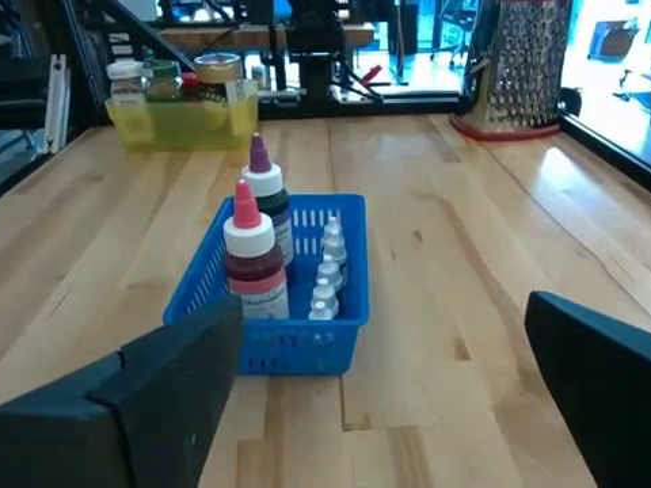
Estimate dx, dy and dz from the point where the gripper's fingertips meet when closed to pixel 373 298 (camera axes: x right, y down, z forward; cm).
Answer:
(2.0, 2.4, 23.1)

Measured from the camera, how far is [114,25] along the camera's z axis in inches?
26.25

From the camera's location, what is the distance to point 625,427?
73mm

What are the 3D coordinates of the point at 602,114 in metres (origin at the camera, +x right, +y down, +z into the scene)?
(2.171, -1.014, 3.305)

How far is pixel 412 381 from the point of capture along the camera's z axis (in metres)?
0.27

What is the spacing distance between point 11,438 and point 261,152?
26.9cm

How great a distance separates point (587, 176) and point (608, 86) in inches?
154.42

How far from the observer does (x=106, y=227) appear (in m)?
0.45

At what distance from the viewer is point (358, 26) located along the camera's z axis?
540 millimetres

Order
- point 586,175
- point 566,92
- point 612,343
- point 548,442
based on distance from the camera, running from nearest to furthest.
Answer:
1. point 612,343
2. point 548,442
3. point 586,175
4. point 566,92

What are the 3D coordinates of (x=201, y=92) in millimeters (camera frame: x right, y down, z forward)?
(-160, -196, 585)

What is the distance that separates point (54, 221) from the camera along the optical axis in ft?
1.51

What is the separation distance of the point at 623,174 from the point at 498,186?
0.16 m

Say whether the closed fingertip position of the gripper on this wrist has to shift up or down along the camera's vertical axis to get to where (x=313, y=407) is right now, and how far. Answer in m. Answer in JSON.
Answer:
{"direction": "down", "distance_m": 0.077}

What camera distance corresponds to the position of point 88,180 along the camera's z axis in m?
0.54

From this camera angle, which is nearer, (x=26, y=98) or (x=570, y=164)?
(x=570, y=164)

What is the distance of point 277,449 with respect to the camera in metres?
0.24

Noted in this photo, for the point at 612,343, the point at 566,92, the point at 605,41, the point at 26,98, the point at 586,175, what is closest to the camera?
the point at 612,343

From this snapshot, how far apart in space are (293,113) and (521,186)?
1.271 feet

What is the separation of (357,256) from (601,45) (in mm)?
4894

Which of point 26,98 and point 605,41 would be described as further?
point 605,41

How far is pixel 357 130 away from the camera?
2.189 feet

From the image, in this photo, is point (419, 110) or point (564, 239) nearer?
point (564, 239)

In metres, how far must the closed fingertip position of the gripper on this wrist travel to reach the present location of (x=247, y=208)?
0.15

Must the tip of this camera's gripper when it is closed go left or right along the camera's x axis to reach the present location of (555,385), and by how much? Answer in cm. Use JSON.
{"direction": "right", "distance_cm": 3.2}

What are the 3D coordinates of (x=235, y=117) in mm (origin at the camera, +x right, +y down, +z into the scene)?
(-117, -167, 591)

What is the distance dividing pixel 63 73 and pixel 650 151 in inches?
126.02
